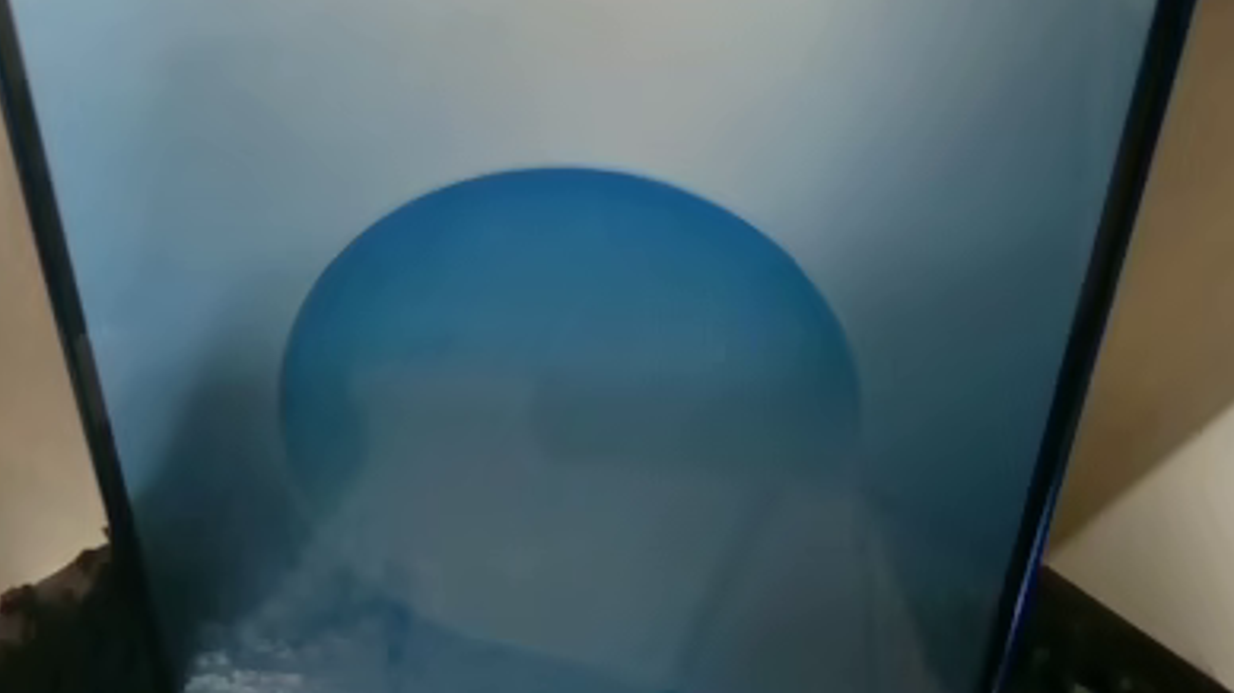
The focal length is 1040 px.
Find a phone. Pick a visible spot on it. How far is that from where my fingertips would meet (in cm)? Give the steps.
Where the fingertips would meet: at (581, 612), depth ≈ 9.5 cm
Phone: at (586, 36), depth ≈ 6.9 cm
Ahead = object depth - fingertip depth = 6.9 - 9.5 = -2.6 cm
Right of the fingertips ≈ 0.1 cm
Down from the fingertips ≈ -4.8 cm
Straight-line distance = sqrt(ahead^2 + right^2 + down^2) = sqrt((-2.6)^2 + 0.1^2 + (-4.8)^2) = 5.5 cm
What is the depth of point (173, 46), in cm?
6.9
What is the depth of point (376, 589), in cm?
9.0
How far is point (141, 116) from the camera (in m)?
0.07
